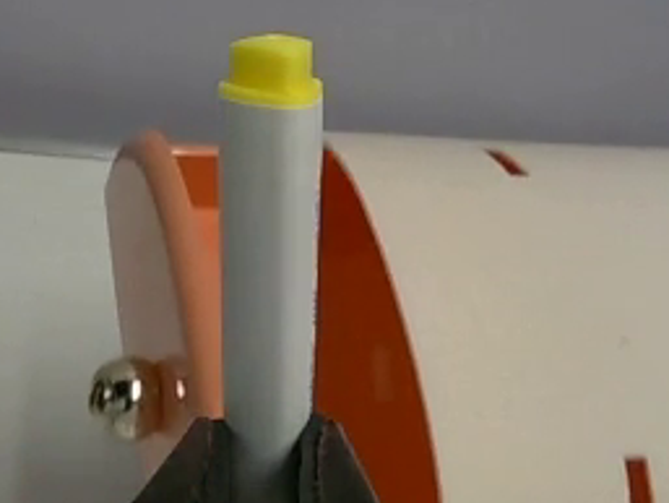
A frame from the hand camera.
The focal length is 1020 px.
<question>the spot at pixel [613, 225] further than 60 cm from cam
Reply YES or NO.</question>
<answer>NO</answer>
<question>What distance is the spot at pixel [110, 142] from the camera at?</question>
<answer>67.0 cm</answer>
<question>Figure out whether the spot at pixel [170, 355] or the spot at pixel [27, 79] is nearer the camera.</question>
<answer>the spot at pixel [170, 355]</answer>
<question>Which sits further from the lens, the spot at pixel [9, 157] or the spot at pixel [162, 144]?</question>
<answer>the spot at pixel [9, 157]</answer>
